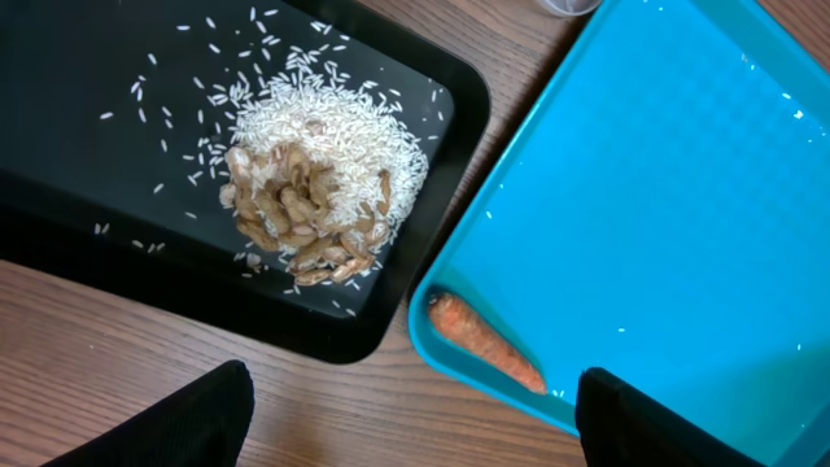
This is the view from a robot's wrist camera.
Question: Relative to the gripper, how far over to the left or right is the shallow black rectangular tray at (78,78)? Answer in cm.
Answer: Close to 17.9cm left.

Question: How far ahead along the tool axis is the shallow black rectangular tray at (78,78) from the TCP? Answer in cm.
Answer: Roughly 16.5cm.

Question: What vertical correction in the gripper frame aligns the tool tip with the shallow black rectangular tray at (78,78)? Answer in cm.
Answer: Shift 4.9cm up.

